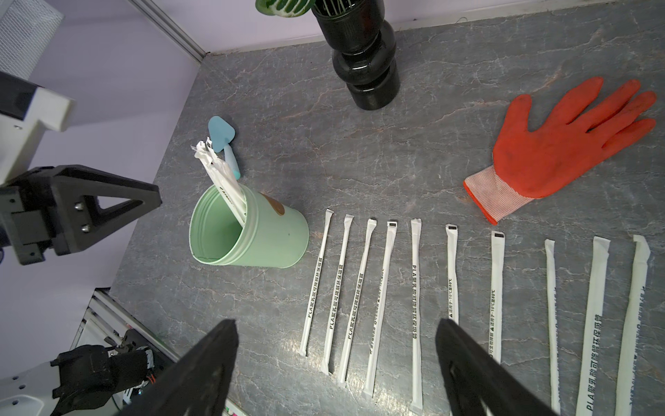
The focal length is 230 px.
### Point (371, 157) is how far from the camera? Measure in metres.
Approx. 0.414 m.

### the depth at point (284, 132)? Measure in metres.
Approx. 0.514 m.

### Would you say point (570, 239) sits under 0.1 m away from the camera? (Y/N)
N.

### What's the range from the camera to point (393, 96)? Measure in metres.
Approx. 0.422 m.

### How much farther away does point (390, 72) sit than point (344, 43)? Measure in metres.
Approx. 0.070 m.

